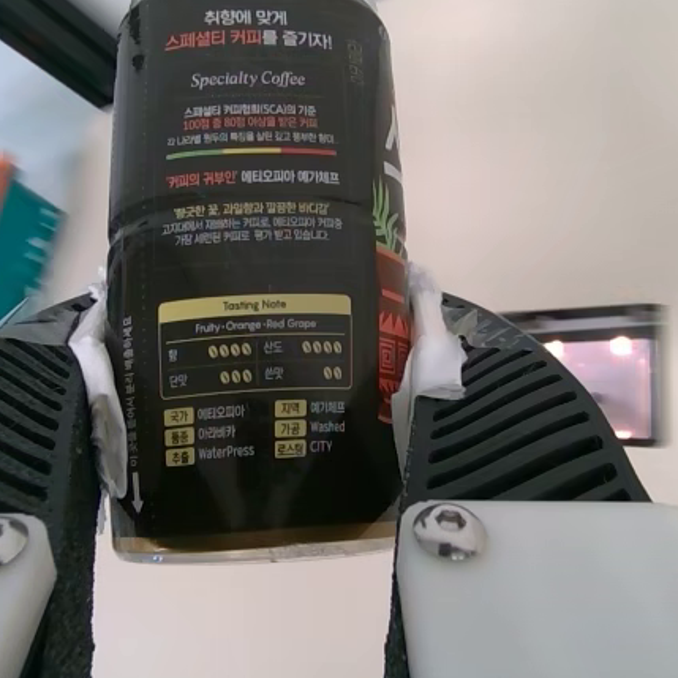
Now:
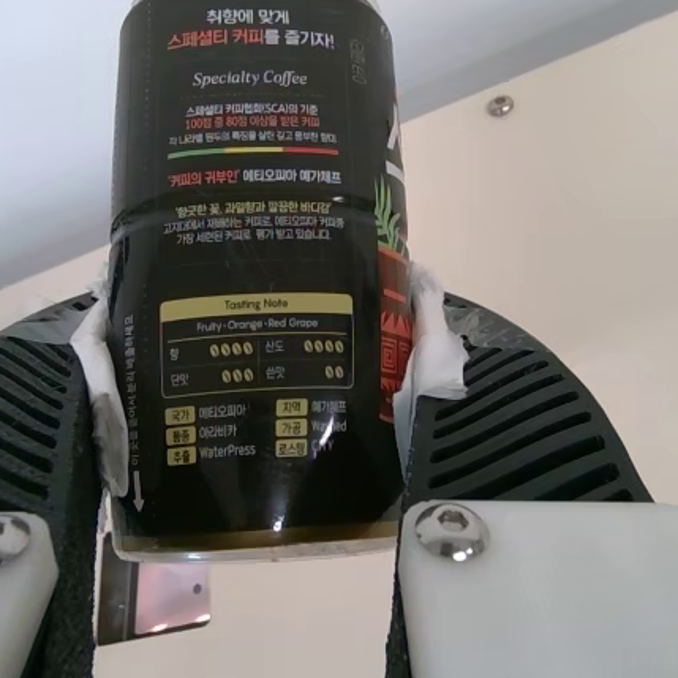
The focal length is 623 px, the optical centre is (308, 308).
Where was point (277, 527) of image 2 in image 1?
moved
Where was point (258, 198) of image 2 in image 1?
moved
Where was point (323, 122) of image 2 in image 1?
moved
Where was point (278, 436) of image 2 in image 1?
moved
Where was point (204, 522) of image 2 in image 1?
on the gripper
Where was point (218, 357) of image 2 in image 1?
moved
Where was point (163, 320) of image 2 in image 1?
moved
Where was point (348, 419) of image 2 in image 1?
moved
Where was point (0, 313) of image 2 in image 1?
hidden
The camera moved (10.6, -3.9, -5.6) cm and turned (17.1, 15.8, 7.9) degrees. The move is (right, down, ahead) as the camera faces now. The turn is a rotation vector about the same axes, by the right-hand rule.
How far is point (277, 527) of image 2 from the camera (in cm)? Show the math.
Same point in image 1: it moved, so can't triangulate
Depth by eye ≈ 9.3 cm
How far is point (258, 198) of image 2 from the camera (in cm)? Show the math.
Same point in image 1: it moved, so can't triangulate
Depth by eye ≈ 10.2 cm
